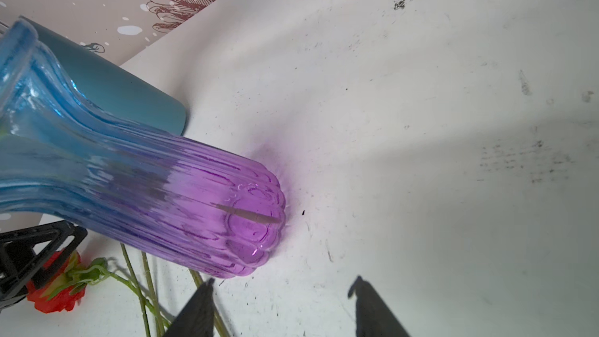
[request] If the vase @ (28,149) slid steadily leftward across the picture while the thick green stem @ (221,328) stayed put, would their side-to-side gap shrink at first?
[reply] no
[request] Were the two exactly the same model, which would appear bigger in this gripper's view, the thick green stem @ (221,328) or the vase @ (28,149)?
[reply] the vase
[request] With a gradient filter shading the lower part of the frame, which of the vase @ (28,149) or the thick green stem @ (221,328) receives heavier shading?
[reply] the thick green stem
[request] Scanning the gripper right-to-left across the camera view, does it line up with the vase @ (28,149) after or before crossing where it is now?
[reply] after
[request] Suppose a check flags an error unless the thick green stem @ (221,328) sits right of the gripper from the camera's view. Would the check pass?
[reply] no
